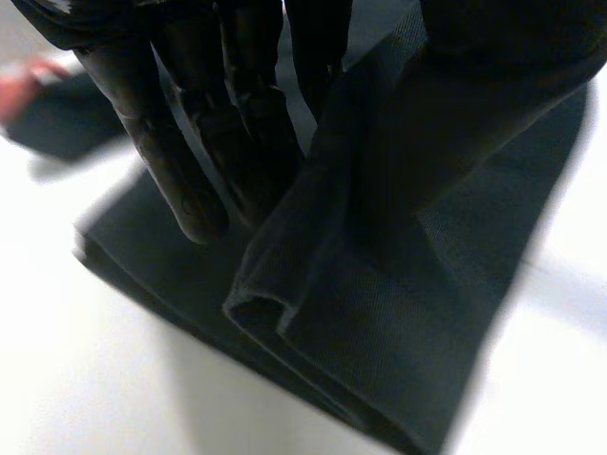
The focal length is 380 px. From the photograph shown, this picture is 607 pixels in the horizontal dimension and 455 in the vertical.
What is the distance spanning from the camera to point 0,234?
242mm

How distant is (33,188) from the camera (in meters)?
0.274

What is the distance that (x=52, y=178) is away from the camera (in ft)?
0.920

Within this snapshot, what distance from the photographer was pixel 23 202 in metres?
0.264

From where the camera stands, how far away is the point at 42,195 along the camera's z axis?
0.269m

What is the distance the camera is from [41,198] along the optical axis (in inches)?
10.44
